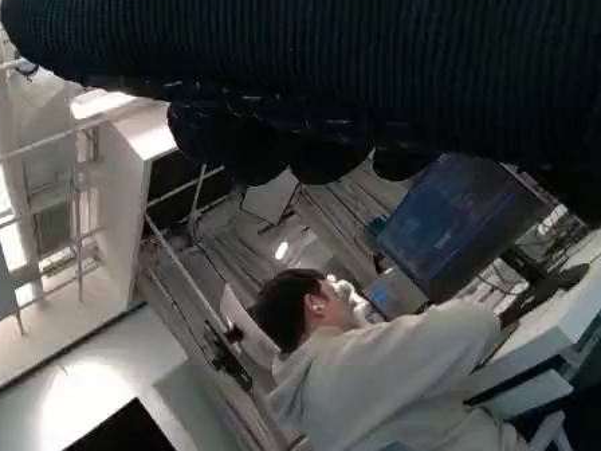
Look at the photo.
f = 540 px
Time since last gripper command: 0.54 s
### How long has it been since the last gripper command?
It has been 0.54 seconds since the last gripper command.

### Distance, the seated person @ column 392, row 384 to the point at column 491, row 106? Measure in metres. Tell me briefly.
Looks like 1.032 metres.

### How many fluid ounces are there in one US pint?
There are 16 US fluid ounces in one US pint.

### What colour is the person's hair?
The person's hair is black.

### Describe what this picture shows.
A tilted indoor view shows a person in a pale hooded top at a desk with a monitor, beneath an exposed ceiling with pipes and lights, with a dark ribbed shape across the top of the frame.

### Determine the additional camera distance of the seated person @ column 392, row 384 over the point at column 291, row 43. Measure in metres. Tell me briefly.
That's about 0.965 metres.

### Tell me how far into the scene the point at column 442, row 58 sits, measured from the camera. Measure in metres. Tell me briefly.
0.063 metres, roughly.

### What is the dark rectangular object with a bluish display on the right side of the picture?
It is a computer monitor.

### Using depth, how far is the point at column 140, row 7 from the point at column 442, row 58? Measure in metres. Tell me briefly.
They're about 0.044 metres apart.

